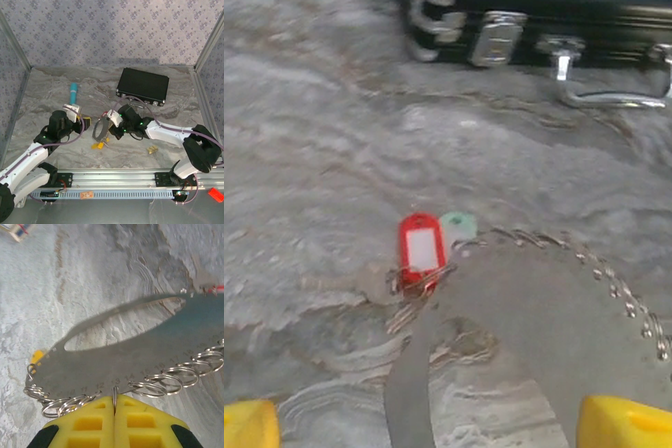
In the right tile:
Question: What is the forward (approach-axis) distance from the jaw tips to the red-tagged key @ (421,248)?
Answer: 18.3 cm more.

